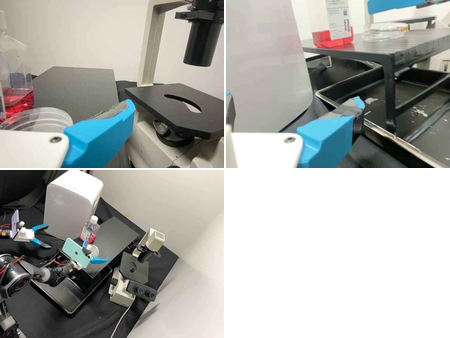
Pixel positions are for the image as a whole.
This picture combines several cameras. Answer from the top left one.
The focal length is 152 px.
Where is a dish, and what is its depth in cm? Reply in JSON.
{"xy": [35, 120], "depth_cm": 22.8}
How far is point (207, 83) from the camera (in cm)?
110.1
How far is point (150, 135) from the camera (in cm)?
34.0
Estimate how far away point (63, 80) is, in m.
0.466
